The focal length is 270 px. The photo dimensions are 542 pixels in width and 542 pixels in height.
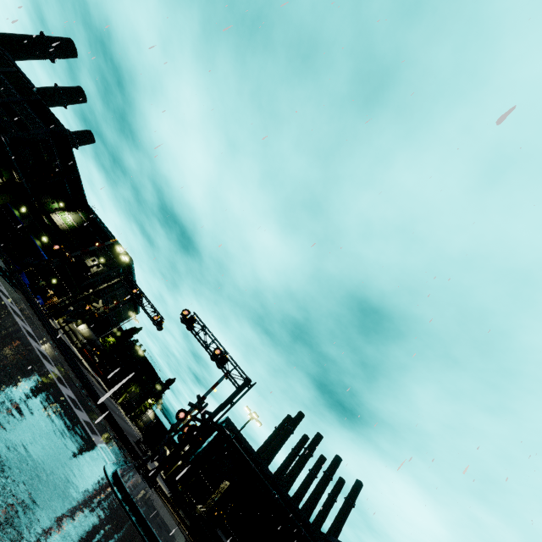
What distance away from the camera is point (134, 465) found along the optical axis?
15422mm

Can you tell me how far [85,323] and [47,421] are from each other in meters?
60.3

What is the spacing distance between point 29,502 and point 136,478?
12.2 m

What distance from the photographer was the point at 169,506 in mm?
18875

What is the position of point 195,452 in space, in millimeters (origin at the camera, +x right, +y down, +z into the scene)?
(-12630, 30269, 45156)

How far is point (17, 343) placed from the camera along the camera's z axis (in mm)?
9789

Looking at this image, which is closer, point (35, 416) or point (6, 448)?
point (6, 448)

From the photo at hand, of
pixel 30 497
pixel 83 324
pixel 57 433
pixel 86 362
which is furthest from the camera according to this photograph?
pixel 83 324

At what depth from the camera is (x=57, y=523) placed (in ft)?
14.1

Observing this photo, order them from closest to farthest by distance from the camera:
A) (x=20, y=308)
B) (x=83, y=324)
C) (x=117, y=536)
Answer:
(x=117, y=536), (x=20, y=308), (x=83, y=324)

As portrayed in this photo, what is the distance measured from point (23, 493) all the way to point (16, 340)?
828 centimetres

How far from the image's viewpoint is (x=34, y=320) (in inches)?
760

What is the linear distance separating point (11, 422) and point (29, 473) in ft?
3.98

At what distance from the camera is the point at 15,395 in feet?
20.5

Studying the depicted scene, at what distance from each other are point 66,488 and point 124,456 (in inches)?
583

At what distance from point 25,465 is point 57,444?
8.85 feet

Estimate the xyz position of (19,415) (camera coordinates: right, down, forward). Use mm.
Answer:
(-5302, 3049, 5723)

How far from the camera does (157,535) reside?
8922mm

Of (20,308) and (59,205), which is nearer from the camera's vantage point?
(20,308)

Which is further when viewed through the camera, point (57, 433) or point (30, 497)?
point (57, 433)

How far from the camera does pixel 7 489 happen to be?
12.0ft

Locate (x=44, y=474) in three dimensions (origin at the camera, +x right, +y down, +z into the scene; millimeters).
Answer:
(-4180, 3758, 5000)

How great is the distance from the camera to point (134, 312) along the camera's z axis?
219ft
